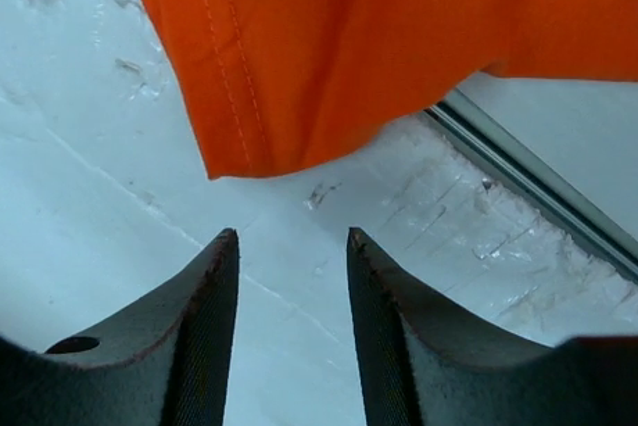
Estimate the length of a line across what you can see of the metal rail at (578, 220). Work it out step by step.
Physical size ≈ 1.1 cm
Edge pixels: (568, 232), (592, 204)
Size in pixels = sqrt((592 - 568)^2 + (232 - 204)^2) = 37 px
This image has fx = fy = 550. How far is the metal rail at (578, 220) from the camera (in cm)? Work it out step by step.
Depth = focal length * physical size / size in pixels = 550 * 1.1 / 37 = 16.4 cm
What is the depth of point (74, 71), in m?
0.176
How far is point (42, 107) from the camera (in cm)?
18.8
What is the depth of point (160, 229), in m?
0.203
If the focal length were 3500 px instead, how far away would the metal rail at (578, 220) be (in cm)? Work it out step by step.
Depth = focal length * physical size / size in pixels = 3500 * 1.1 / 37 = 104.1 cm
